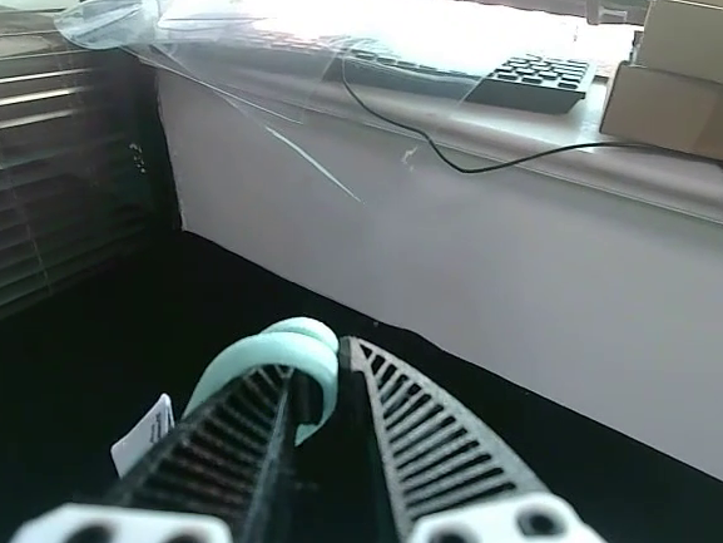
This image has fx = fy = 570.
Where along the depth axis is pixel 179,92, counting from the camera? 63.3 centimetres
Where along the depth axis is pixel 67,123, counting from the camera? 61.9 centimetres
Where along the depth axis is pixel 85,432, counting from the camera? 53.6 centimetres
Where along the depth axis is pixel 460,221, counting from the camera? 50.6 centimetres
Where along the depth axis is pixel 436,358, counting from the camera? 63.0 centimetres
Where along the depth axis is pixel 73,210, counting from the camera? 66.4 centimetres
